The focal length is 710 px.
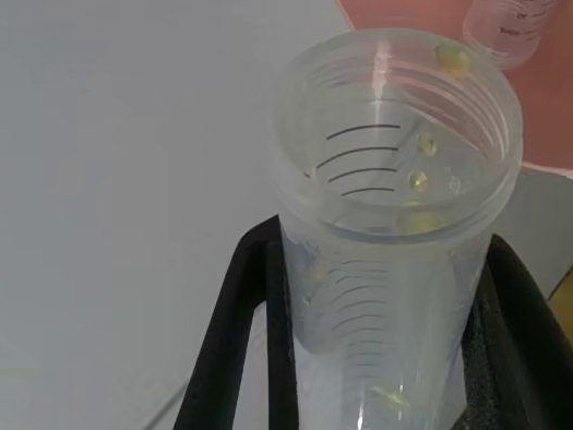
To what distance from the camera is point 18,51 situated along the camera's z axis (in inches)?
10.81

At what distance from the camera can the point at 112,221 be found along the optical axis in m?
0.332

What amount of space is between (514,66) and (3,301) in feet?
0.776

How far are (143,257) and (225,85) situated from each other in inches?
3.66

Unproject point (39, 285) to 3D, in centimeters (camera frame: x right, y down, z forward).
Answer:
(-11.0, 3.2, 31.7)

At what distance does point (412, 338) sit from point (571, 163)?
0.177 metres

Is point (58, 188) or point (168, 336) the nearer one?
point (58, 188)

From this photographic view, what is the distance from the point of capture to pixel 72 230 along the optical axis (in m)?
0.318

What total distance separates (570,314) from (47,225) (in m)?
2.182

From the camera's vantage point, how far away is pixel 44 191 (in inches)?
11.93

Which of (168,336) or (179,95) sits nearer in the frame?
(179,95)

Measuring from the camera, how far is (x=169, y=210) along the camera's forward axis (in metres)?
0.351

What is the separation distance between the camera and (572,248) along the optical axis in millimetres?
797

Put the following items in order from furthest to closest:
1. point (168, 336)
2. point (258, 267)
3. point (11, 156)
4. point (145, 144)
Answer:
point (168, 336) → point (145, 144) → point (11, 156) → point (258, 267)

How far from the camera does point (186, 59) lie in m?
0.328

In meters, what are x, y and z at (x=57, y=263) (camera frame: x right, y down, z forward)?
(-0.102, 0.022, 0.319)

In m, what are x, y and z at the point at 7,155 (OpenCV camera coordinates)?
(-0.111, -0.023, 0.287)

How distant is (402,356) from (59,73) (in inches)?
8.83

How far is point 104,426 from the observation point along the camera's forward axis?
0.370 m

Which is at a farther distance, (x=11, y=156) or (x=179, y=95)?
(x=179, y=95)

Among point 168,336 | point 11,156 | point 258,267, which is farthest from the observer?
point 168,336

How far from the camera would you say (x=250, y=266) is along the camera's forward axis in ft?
0.378

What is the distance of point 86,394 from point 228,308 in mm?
277
